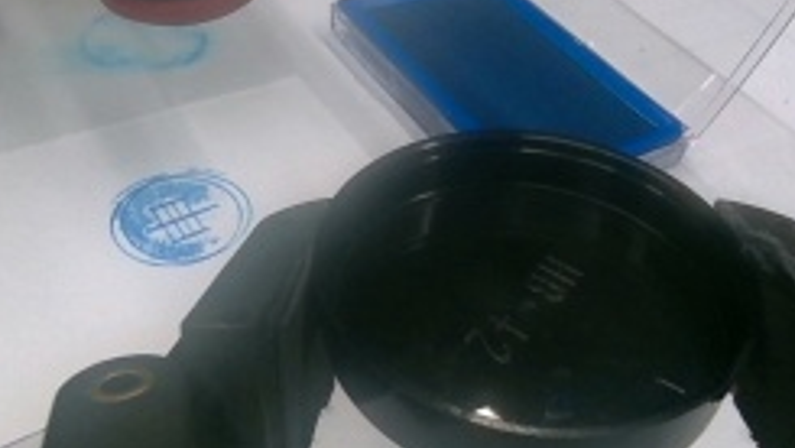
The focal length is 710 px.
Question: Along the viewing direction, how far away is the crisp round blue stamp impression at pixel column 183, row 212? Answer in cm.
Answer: Roughly 22.7 centimetres.

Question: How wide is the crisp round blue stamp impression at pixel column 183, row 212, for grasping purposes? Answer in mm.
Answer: Roughly 42 millimetres.

